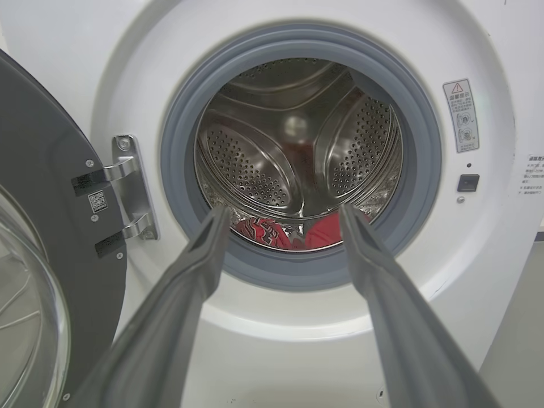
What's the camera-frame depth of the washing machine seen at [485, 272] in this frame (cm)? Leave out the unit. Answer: 36.0
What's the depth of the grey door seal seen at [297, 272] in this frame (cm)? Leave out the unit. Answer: 42.5
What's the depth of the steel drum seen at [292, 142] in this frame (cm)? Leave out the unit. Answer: 72.4
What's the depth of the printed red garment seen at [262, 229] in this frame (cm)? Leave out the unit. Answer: 54.9
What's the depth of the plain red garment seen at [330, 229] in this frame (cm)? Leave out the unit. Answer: 55.6
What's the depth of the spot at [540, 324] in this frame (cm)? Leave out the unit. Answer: 66.6
